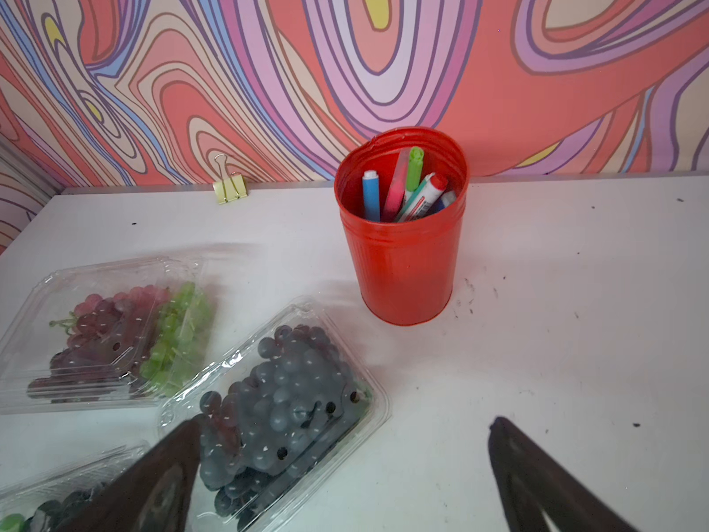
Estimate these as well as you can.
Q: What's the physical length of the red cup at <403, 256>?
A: 178 mm
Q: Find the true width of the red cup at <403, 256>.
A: 92 mm
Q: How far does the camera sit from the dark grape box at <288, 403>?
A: 246 mm
